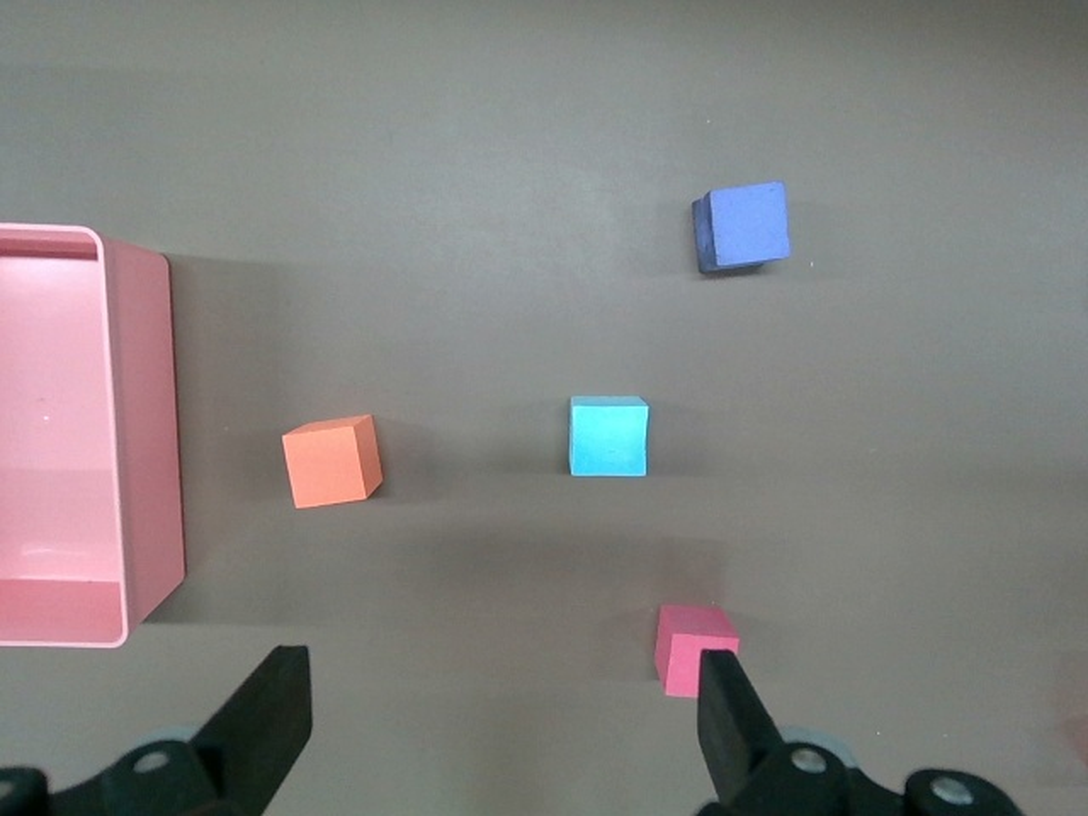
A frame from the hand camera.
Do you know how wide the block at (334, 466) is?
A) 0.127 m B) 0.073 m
B
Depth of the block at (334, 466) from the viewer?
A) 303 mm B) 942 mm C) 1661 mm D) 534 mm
D
